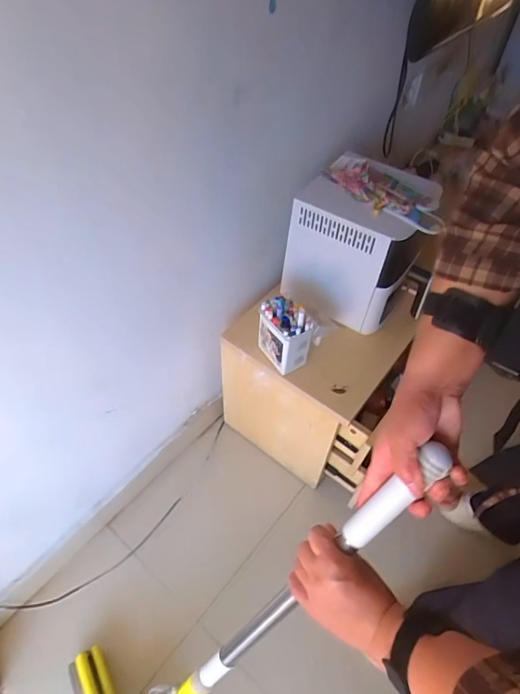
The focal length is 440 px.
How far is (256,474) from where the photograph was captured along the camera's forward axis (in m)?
1.20

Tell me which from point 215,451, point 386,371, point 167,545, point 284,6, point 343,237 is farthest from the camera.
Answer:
point 215,451

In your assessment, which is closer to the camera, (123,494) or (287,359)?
(287,359)

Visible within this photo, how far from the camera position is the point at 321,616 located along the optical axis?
0.43m

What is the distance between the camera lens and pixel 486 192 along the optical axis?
363 mm

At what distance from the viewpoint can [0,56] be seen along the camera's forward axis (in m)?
0.28

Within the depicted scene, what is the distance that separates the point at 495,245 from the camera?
36.0 cm

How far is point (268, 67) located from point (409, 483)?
29.03 inches

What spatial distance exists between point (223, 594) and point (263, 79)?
1112 mm

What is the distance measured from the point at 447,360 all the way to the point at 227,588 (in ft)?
3.04

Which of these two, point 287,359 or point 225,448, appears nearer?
point 287,359

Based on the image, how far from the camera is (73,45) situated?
26.0 cm

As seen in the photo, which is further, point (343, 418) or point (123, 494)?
point (123, 494)

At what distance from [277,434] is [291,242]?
48.8cm

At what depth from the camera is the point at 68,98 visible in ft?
1.11

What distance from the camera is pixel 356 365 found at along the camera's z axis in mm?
967

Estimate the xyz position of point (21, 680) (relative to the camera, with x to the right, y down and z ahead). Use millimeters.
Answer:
(-513, 718, 943)

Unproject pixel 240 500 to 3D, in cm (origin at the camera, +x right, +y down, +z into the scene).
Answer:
(-5.1, 40.6, 116.0)

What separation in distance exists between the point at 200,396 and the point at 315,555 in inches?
30.52

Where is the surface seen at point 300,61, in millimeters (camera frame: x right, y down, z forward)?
(79, -554, 852)

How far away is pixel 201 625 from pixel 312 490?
0.42 metres

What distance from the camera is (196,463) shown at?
1193mm

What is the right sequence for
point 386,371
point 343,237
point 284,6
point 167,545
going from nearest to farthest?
1. point 284,6
2. point 343,237
3. point 386,371
4. point 167,545
